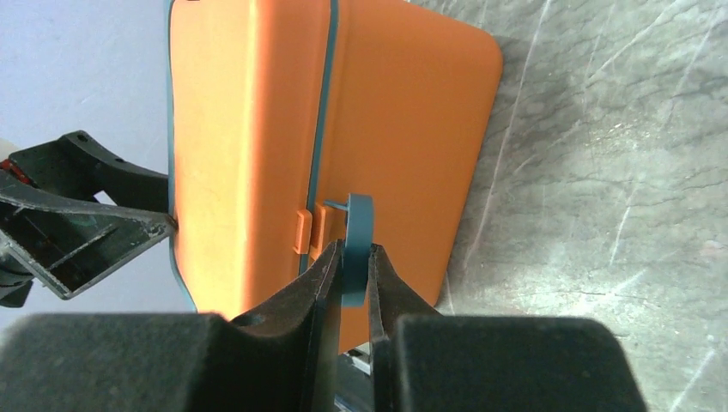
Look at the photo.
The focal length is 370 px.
Which one is farther, camera-wise: the point at (316, 386) or the point at (69, 202)? Return JSON. -> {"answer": "point at (69, 202)"}
Which one is farther, camera-wise: the point at (101, 304) or the point at (182, 124)? Return JSON. -> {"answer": "point at (101, 304)"}
Which one is farther, camera-wise: the point at (368, 140) or the point at (222, 318)? Return JSON. -> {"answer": "point at (368, 140)"}
Not the pixel distance, the real one: how far is the point at (316, 386) from the point at (368, 140) in centimeters? Return JSON. -> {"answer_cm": 12.4}
Next, the distance between the point at (182, 124) and the point at (222, 318). Answer in centimeters. Return JSON. -> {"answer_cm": 21.5}
